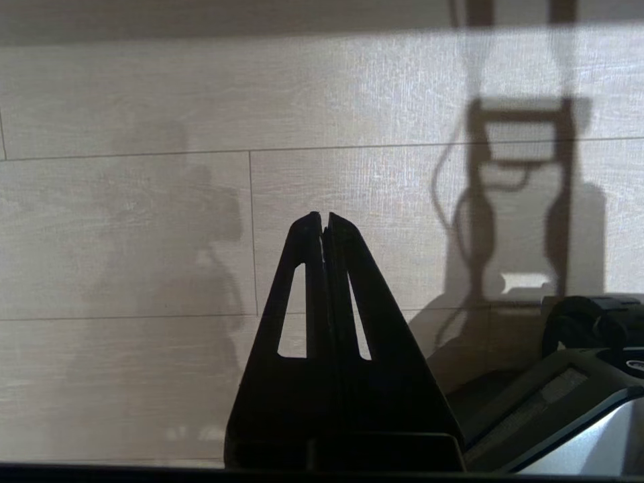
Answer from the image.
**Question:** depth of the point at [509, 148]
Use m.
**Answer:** 0.514

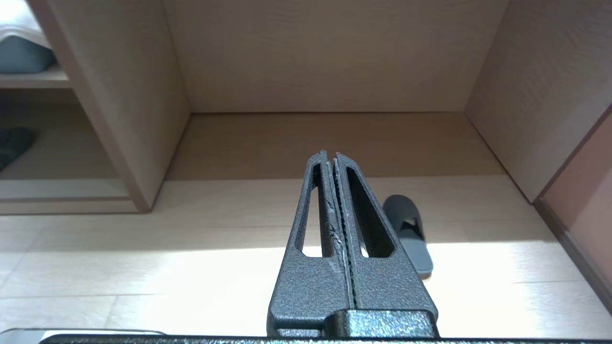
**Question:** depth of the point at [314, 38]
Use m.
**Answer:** 1.102

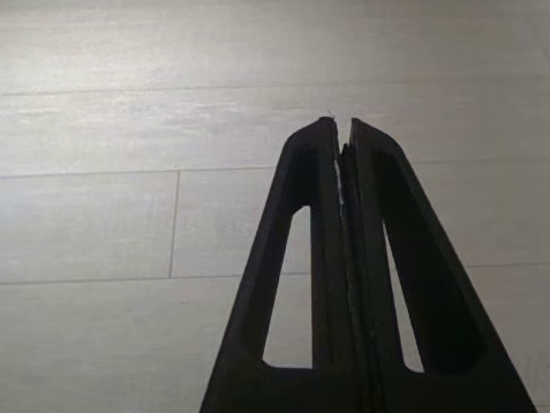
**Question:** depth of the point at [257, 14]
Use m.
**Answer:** 1.376

